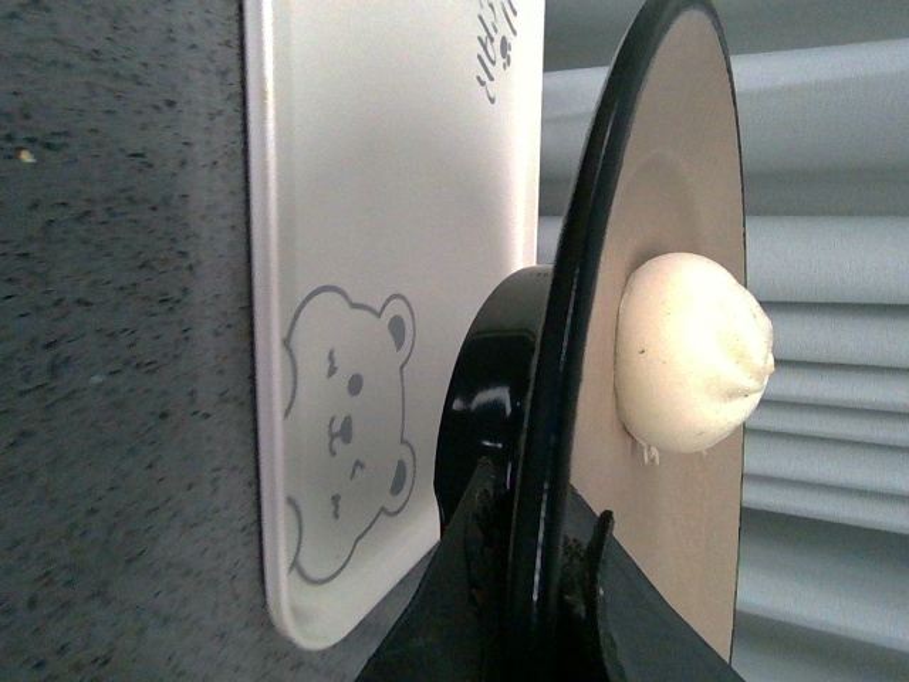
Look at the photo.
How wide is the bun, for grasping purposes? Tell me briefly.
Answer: 39 mm
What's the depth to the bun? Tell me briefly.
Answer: The camera is 139 mm from the bun.
